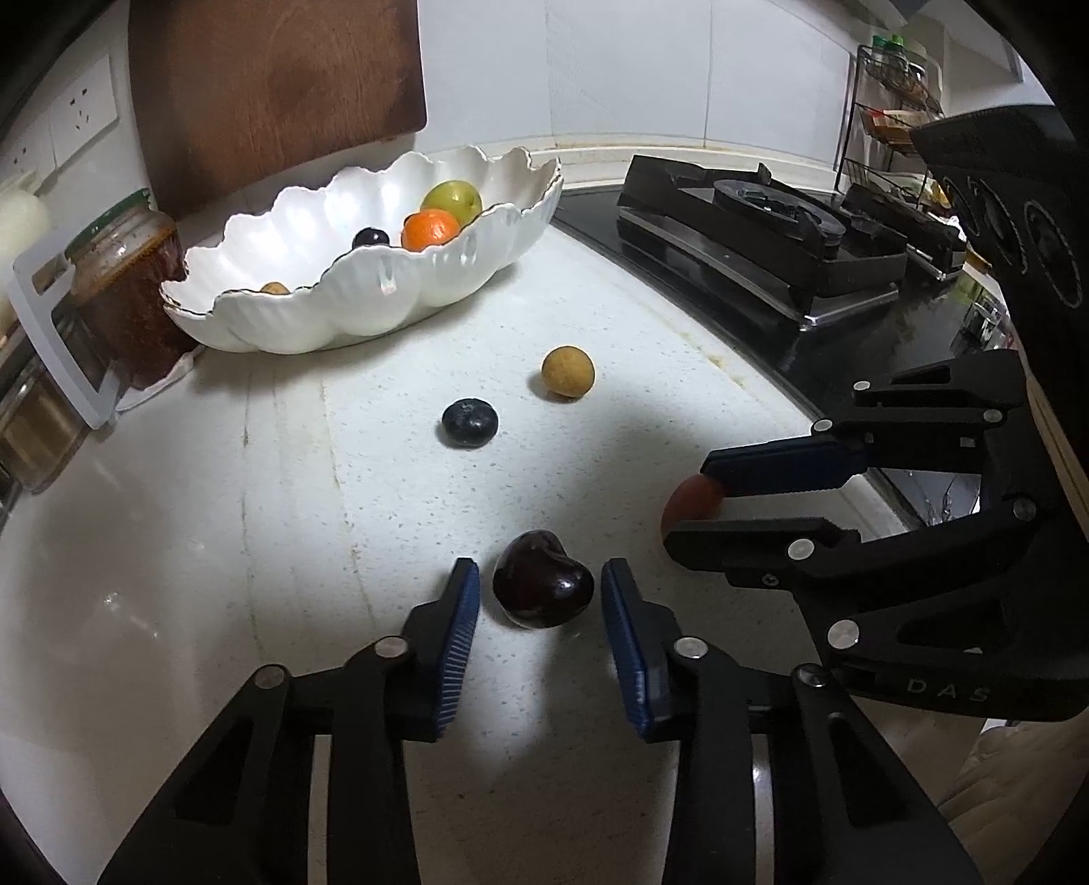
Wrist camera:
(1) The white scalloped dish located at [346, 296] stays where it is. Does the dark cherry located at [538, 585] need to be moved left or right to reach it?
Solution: left
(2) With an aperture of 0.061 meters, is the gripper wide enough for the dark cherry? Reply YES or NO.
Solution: YES
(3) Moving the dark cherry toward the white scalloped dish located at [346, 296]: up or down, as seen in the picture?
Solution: up
